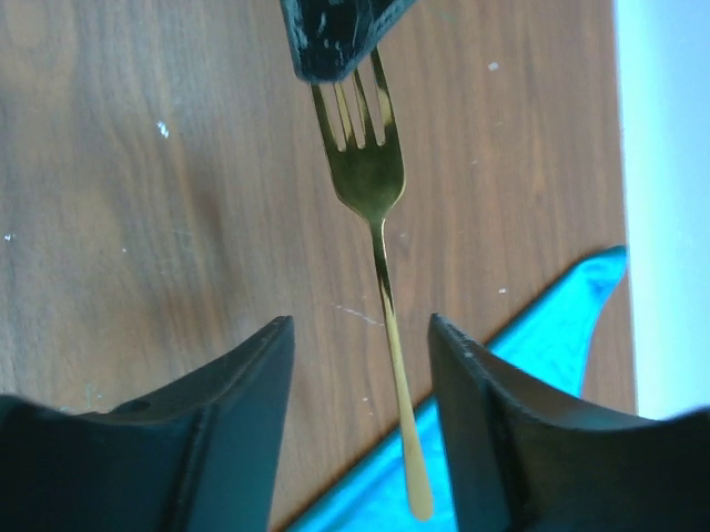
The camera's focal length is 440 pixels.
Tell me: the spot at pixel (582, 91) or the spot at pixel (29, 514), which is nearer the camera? the spot at pixel (29, 514)
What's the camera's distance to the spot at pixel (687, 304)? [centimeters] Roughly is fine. approx. 48 cm
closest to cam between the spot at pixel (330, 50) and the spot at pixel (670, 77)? the spot at pixel (330, 50)
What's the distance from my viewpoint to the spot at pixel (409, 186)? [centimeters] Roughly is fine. approx. 32 cm
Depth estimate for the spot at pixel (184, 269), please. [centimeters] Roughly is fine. approx. 24 cm
